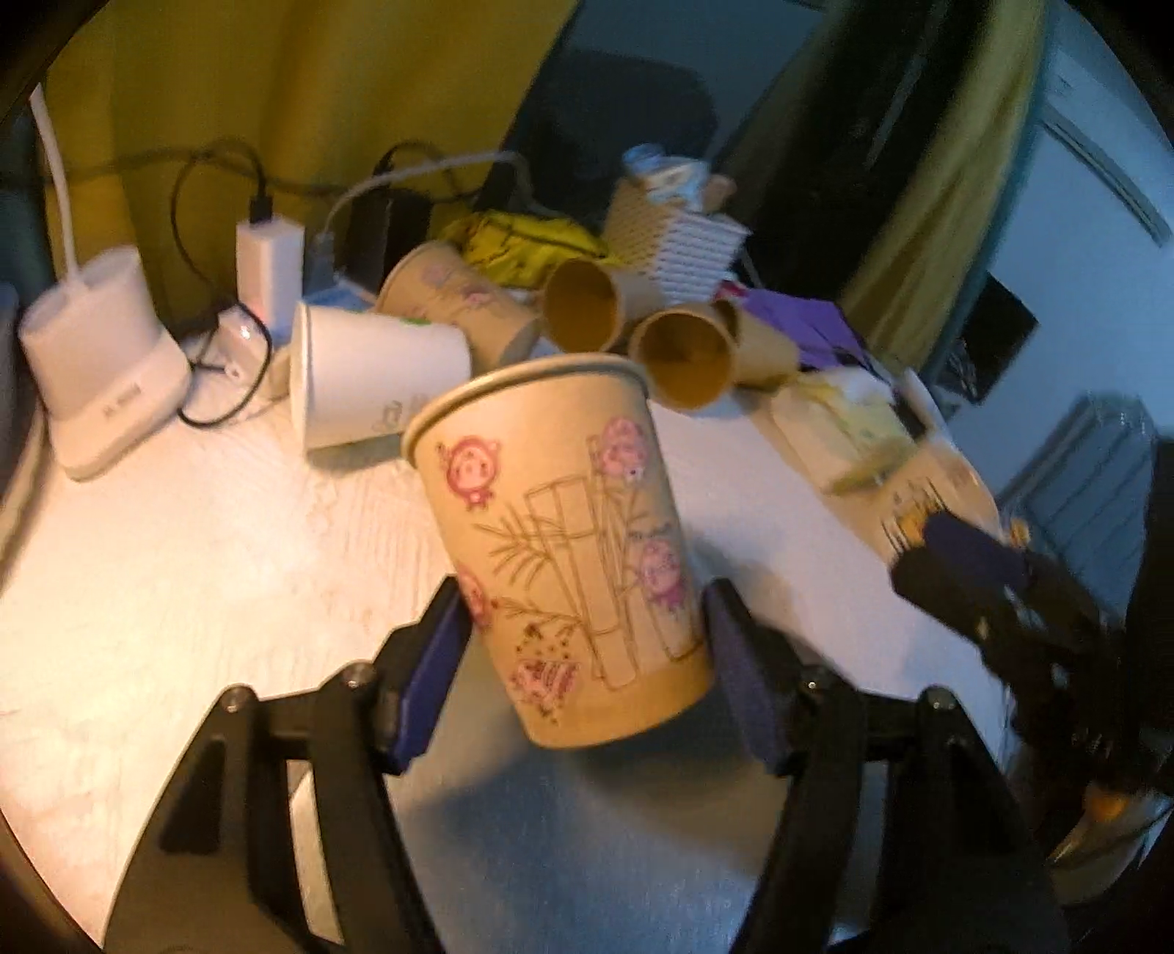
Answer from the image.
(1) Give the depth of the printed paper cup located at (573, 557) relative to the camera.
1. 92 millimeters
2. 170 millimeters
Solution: 1
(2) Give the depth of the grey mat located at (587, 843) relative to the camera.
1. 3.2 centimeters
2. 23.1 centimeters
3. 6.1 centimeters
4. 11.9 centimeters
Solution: 4
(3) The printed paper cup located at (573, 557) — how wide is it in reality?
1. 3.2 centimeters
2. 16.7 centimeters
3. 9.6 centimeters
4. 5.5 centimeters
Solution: 4
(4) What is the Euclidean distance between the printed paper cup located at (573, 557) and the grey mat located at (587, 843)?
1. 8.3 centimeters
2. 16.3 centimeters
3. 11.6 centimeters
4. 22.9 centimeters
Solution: 3
